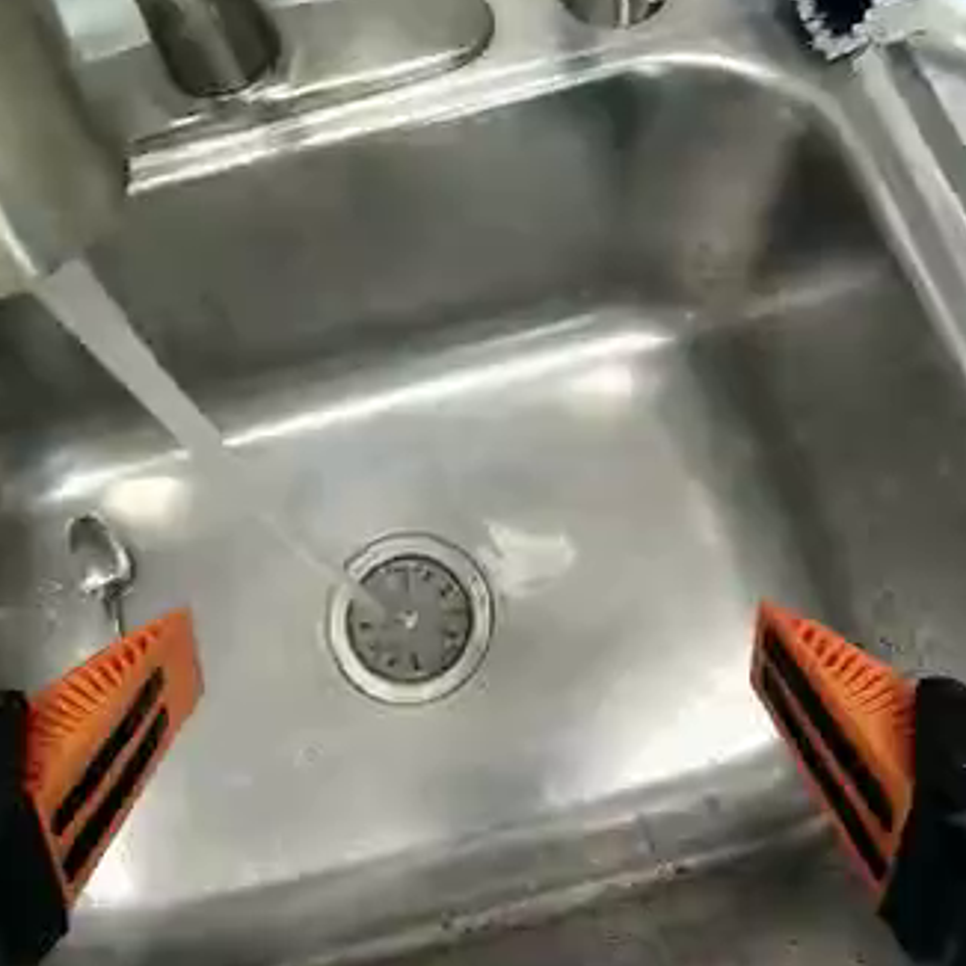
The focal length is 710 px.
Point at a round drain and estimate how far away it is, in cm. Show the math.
Location: (413, 644)
Edge pixels: (408, 534), (408, 703)
Size in pixels = 703 - 534 = 169 px
Physical size ≈ 11.2 cm
Distance = focal length · physical size / size in pixels = 710 · 11.2 / 169 = 47.1 cm
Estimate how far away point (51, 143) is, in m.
0.118
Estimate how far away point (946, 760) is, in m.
0.116
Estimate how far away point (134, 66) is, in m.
0.351
